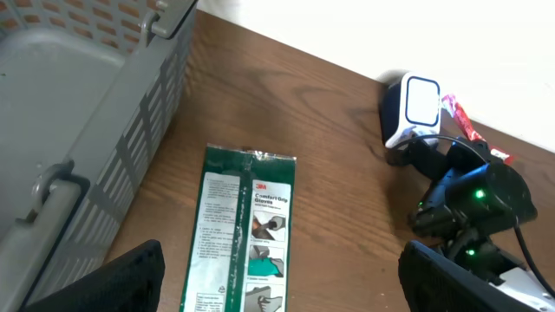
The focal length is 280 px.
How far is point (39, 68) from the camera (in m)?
0.389
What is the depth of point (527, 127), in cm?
62.1
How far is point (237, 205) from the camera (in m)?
0.413
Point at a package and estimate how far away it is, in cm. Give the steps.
Position in the image: (236, 278)
Edges: (193, 228), (289, 234)
Size in pixels = √((289 − 193)² + (234 − 228)²) = 96 px
Physical size ≈ 13.8 cm
Distance from the camera = focal length × physical size / size in pixels = 280 × 13.8 / 96 = 40.2 cm
